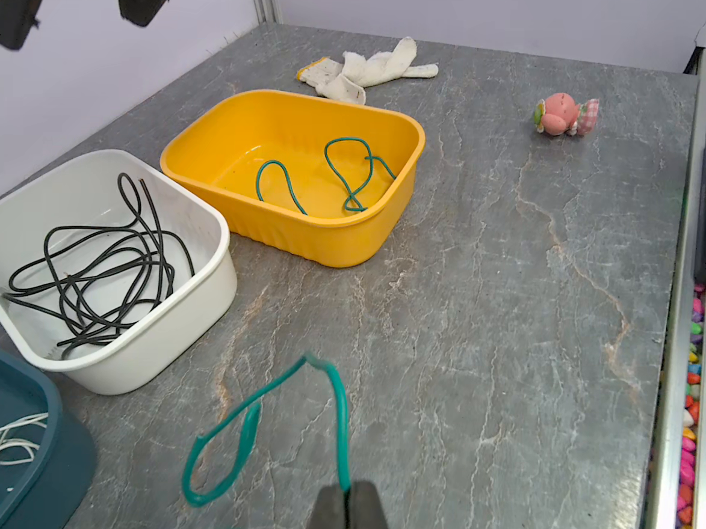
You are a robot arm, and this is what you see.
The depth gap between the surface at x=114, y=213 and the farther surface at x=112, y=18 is 161 mm.
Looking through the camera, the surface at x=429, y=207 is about 414 mm away.
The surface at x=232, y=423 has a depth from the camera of 286 mm.
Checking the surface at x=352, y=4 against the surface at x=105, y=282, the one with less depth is the surface at x=105, y=282.
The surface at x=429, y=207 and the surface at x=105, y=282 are 325 mm apart.
